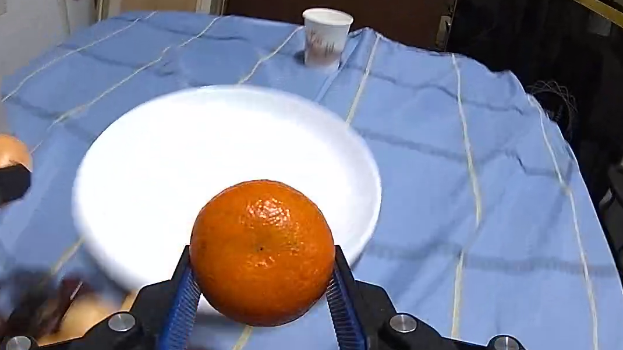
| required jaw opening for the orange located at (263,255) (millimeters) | 41 |
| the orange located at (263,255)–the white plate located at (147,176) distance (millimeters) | 252 |
